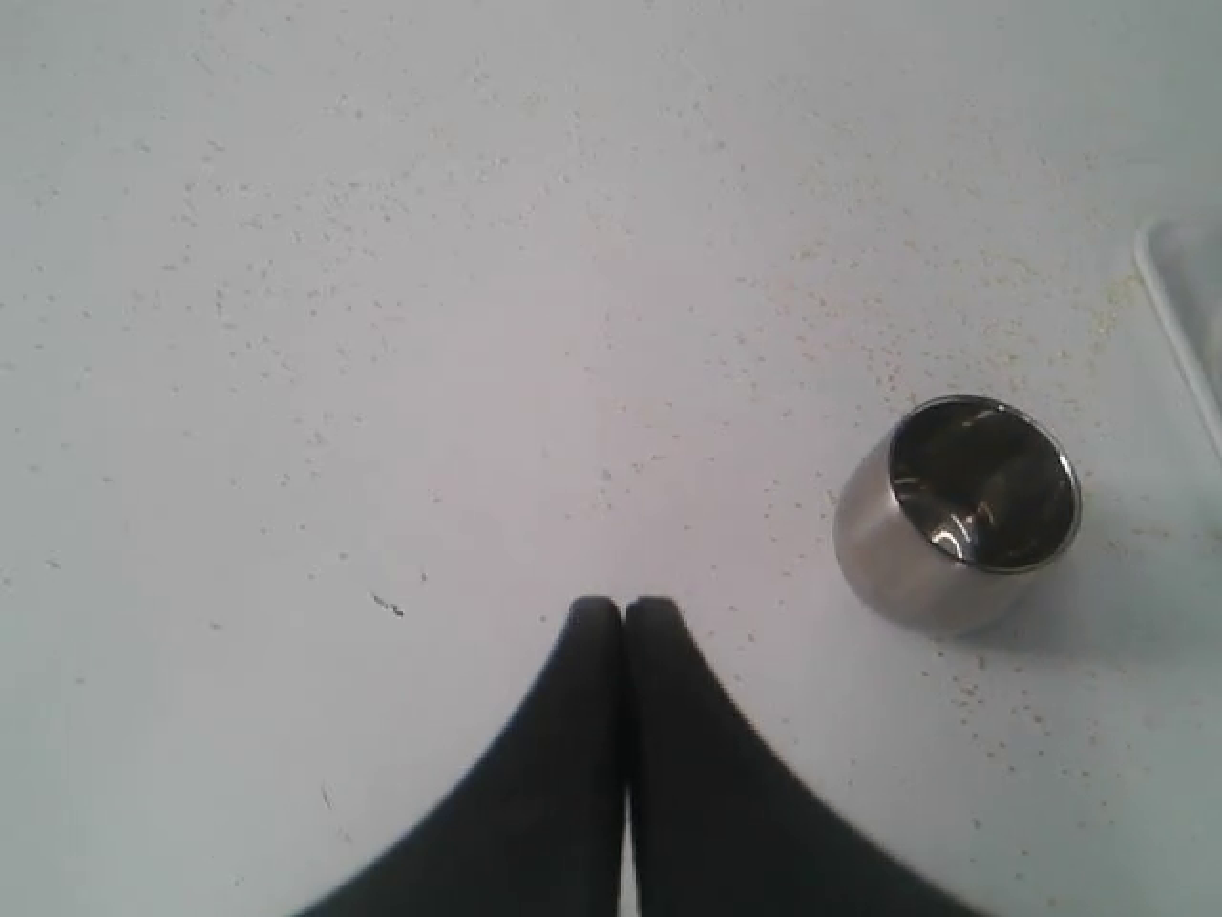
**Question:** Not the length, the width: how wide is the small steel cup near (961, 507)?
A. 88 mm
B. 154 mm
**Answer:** A

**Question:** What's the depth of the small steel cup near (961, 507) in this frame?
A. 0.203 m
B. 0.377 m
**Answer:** B

